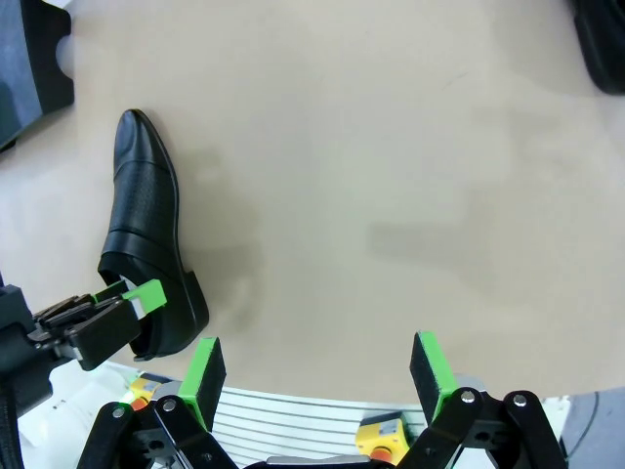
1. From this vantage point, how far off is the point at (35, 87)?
about 33.4 centimeters
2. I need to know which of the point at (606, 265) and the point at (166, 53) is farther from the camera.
the point at (166, 53)
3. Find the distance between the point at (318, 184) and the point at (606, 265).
about 29.0 centimeters
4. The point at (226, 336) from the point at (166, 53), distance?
about 33.8 centimeters
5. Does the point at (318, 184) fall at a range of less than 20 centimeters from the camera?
no
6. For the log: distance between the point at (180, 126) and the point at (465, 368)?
about 39.4 centimeters
